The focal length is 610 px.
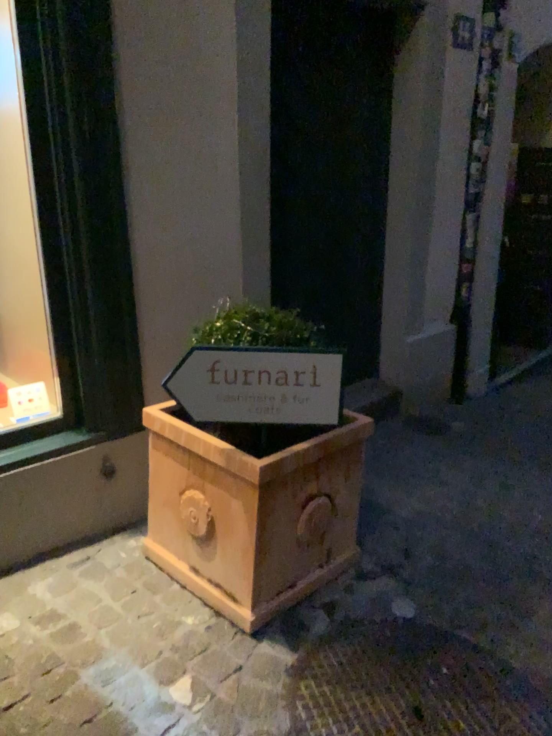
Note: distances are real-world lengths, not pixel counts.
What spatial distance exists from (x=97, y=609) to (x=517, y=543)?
1.57 meters

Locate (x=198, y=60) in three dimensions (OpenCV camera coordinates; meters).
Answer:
(-0.28, -1.09, 2.24)

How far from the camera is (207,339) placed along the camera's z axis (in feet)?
5.92

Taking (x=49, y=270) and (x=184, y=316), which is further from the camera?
(x=184, y=316)

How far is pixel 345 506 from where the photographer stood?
2.05 meters

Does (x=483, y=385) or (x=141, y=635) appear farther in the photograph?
(x=483, y=385)

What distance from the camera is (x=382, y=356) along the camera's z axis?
373cm

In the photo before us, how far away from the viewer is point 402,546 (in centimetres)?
232

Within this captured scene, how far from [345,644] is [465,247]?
8.98ft

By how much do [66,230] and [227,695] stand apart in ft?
4.93

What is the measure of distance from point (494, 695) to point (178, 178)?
6.42ft

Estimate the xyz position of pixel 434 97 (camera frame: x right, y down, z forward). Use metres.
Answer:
(0.85, -1.40, 3.28)

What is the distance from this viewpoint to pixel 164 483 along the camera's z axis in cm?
207

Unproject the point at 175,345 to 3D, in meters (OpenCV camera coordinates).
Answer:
(-0.40, -0.06, 2.44)

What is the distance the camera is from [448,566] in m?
2.22

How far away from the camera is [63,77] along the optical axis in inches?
75.8

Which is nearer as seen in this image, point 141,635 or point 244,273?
point 141,635

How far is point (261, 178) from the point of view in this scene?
2596 mm

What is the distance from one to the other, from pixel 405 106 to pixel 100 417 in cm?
233

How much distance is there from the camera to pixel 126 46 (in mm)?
2047

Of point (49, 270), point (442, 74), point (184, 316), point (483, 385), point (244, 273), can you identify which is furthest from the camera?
point (483, 385)

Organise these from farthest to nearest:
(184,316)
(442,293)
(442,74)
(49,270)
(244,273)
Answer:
1. (442,293)
2. (442,74)
3. (244,273)
4. (184,316)
5. (49,270)

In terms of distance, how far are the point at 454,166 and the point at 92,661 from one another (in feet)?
10.2
